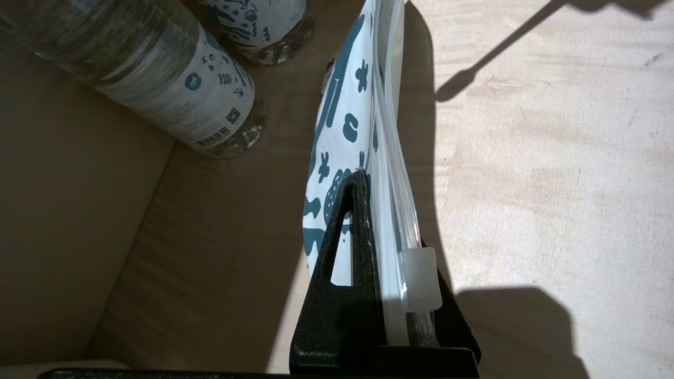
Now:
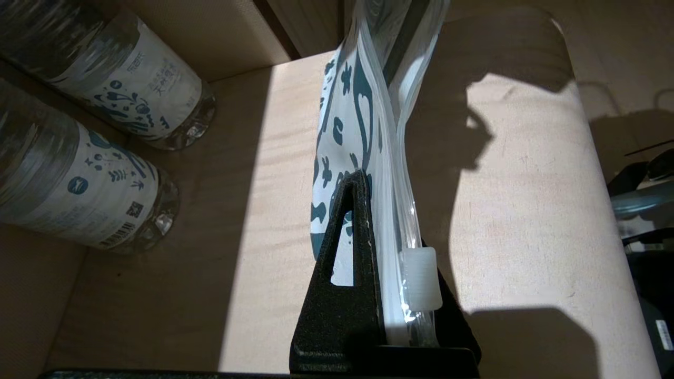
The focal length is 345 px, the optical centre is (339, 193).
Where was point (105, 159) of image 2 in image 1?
[216, 61]
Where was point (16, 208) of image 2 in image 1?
[141, 93]
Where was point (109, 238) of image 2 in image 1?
[206, 139]
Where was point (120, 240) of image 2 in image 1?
[214, 143]
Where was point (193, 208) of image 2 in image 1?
[281, 126]
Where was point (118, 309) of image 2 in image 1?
[201, 207]
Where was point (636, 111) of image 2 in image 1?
out of view
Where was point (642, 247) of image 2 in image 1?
out of view
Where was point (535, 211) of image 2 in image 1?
[653, 188]
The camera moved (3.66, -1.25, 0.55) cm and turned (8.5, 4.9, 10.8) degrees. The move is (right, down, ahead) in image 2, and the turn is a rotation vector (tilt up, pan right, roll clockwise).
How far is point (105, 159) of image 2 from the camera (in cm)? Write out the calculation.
Same point in image 1: (216, 61)
Lens distortion: small
Without the rotation = (216, 61) rotated by (-8.5, -4.9, -10.8) degrees = (169, 141)
Shift in x = 169 - 105 = 64 px
Pixels from centre = 169 - 339 = -170 px
Depth = (focal length · move right - pixels from centre · move ahead) / shift = (345 · 3.66 - (-170) · 0.55) / 64 = (1262.7 - (-93.5)) / 64 = 1356.2 / 64 = 21.2 cm
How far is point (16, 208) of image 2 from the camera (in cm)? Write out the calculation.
Same point in image 1: (141, 93)
Lens distortion: small
Without the rotation = (141, 93) rotated by (-8.5, -4.9, -10.8) degrees = (94, 185)
Shift in x = 94 - 16 = 78 px
Pixels from centre = 94 - 339 = -245 px
Depth = (focal length · move right - pixels from centre · move ahead) / shift = (345 · 3.66 - (-245) · 0.55) / 78 = (1262.7 - (-134.75)) / 78 = 1397.45 / 78 = 17.9 cm
